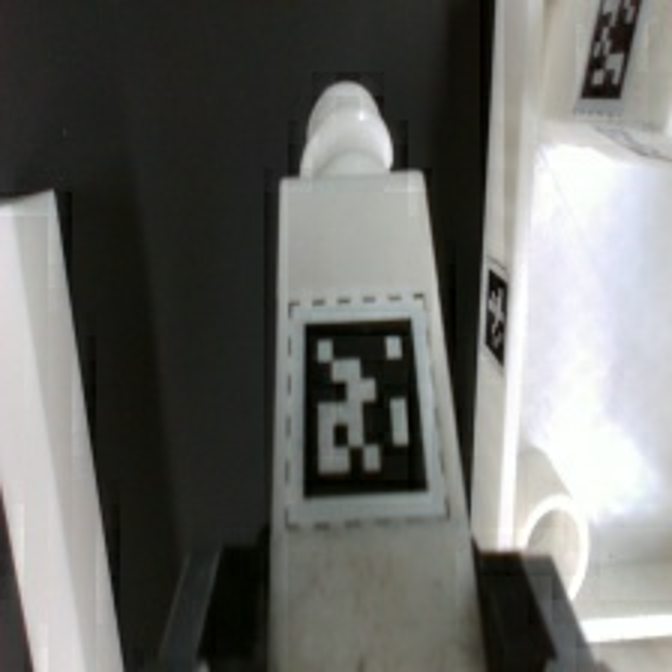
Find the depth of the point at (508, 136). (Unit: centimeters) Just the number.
18.8
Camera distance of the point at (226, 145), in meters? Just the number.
0.199
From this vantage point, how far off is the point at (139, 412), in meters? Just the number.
0.211
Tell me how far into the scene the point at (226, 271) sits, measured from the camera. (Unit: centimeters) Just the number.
20.6
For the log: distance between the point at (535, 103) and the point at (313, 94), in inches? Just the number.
3.4
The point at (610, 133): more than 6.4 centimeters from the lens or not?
yes
